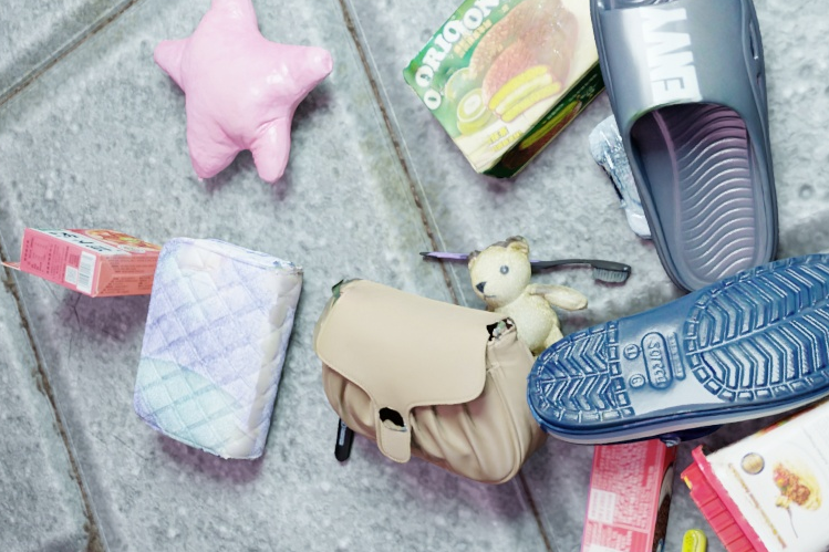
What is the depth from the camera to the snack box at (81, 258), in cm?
99.4
